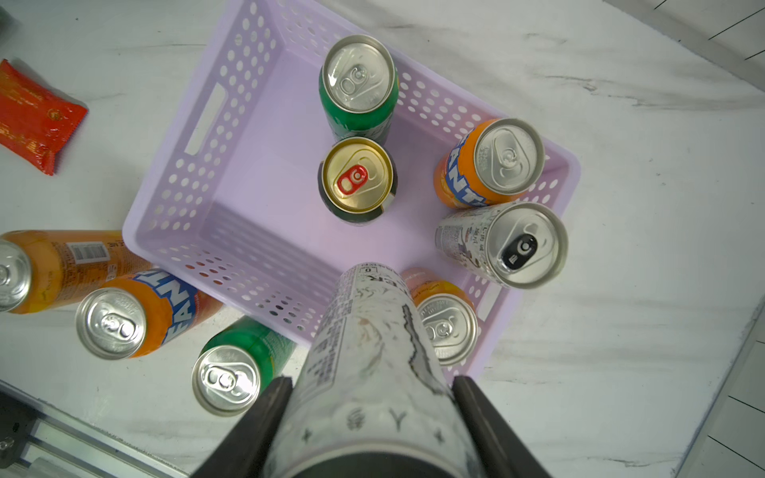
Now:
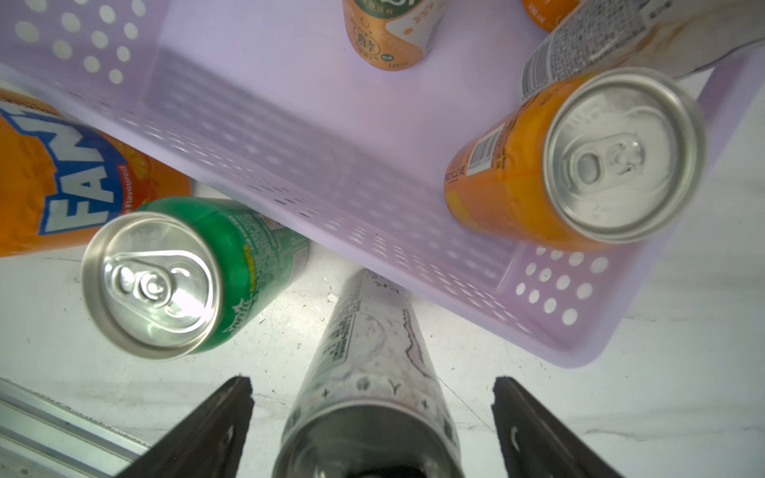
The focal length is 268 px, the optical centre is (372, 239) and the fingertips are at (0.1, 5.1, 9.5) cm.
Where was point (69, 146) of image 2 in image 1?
[176, 294]
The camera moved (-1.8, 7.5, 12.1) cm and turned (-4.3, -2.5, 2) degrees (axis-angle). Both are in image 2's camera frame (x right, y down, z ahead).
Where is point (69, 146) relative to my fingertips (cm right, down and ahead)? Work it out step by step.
Match in image 1: (176, 294)
Lens distortion: small, but non-square pixels can throw off triangulation
Estimated depth ~ 12.6 cm
Right of the camera ~ -14.3 cm
Down from the camera ~ -4.1 cm
Offset = (right, down, depth) - fingertips = (-14.3, -4.1, 12.6) - (0.1, 5.1, 9.5) = (-14.4, -9.2, 3.1) cm
If I closed now, would that point be between the fingertips? no
